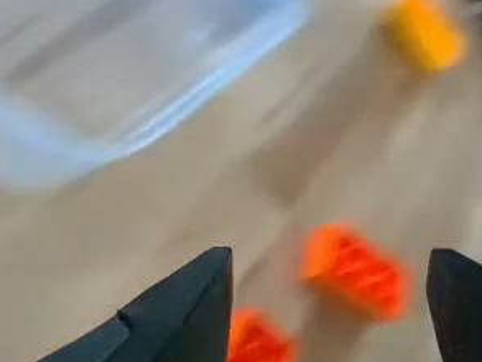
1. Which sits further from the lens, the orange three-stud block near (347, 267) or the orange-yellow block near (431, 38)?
The orange-yellow block
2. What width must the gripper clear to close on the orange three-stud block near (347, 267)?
3.4 cm
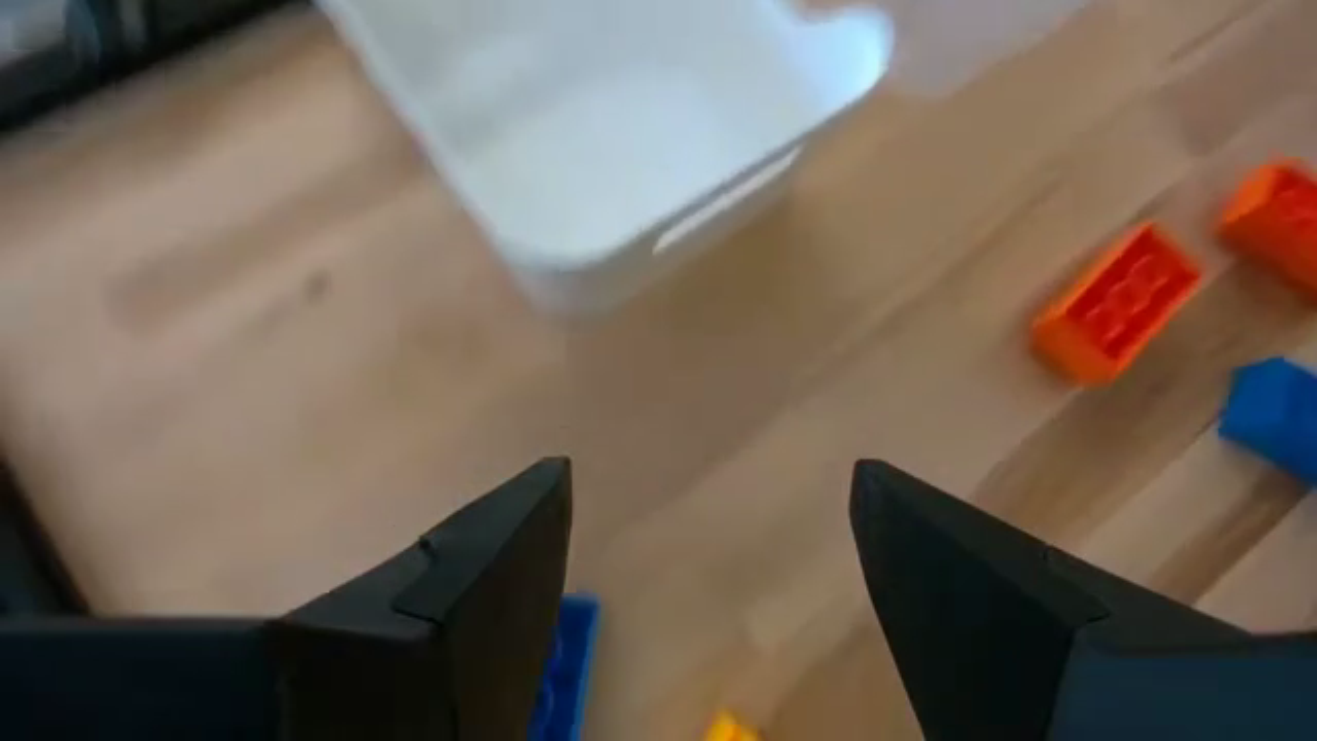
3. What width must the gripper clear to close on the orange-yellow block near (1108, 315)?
3.5 cm
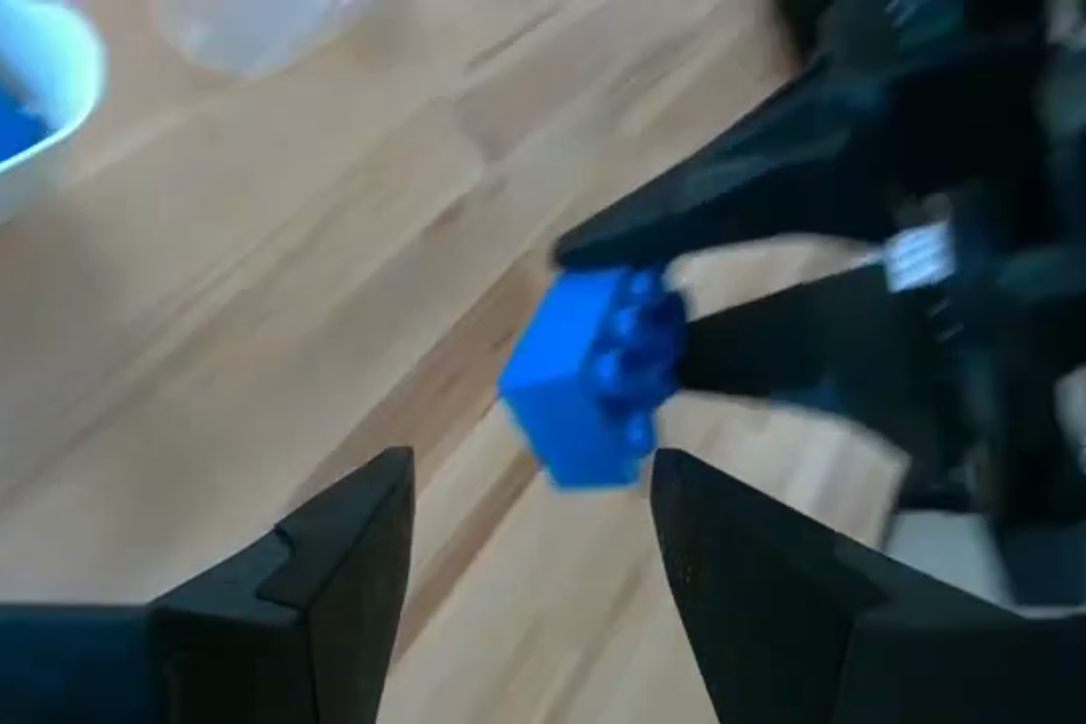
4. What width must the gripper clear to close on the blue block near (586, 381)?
3.8 cm
